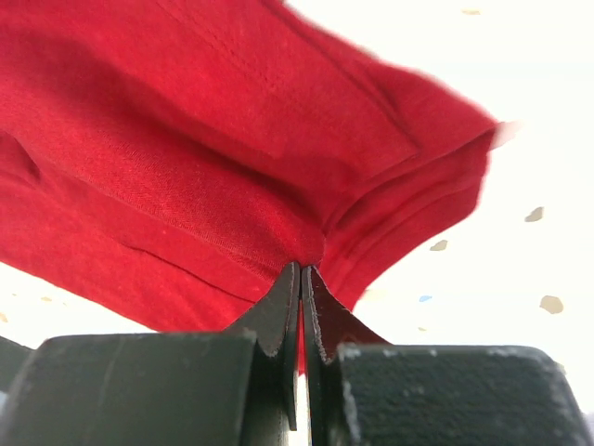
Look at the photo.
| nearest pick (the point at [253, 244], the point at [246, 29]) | point at [246, 29] |
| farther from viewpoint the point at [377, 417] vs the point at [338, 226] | point at [338, 226] |
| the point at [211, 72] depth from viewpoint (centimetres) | 16.8 |
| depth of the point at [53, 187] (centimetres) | 22.1 |
